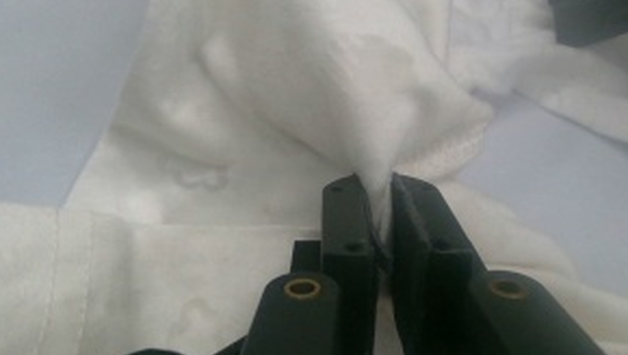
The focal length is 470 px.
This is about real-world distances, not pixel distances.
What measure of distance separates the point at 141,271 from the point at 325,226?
0.133 ft

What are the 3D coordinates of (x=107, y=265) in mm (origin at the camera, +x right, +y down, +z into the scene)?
(-41, 18, 93)

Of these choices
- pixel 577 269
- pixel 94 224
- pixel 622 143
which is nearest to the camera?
pixel 94 224

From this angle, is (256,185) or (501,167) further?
(501,167)

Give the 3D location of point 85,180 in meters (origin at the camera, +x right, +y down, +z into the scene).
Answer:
(-0.057, 0.001, 0.119)

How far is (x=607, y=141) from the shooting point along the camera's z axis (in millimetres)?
206

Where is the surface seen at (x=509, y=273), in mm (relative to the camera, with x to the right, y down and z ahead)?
(32, 16, 75)

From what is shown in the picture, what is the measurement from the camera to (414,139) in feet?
0.462

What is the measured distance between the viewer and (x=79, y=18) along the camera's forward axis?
0.141m

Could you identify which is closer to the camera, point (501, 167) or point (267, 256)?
point (267, 256)

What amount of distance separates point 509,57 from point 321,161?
0.117 m

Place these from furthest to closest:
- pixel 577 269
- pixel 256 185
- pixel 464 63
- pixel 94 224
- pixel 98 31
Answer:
pixel 464 63, pixel 577 269, pixel 98 31, pixel 256 185, pixel 94 224

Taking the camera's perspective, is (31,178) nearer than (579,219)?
Yes

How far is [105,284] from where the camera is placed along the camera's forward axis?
0.092 meters

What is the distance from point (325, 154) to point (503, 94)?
0.108 meters

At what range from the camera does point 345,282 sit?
0.079 m

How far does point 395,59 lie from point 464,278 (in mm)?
67

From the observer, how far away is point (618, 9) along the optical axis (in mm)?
203

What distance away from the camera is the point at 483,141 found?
0.177 meters

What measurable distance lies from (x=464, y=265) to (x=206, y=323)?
0.175 ft

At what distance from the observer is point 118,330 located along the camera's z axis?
0.090 meters

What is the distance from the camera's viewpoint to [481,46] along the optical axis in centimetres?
19.7

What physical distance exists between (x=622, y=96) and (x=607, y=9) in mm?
40
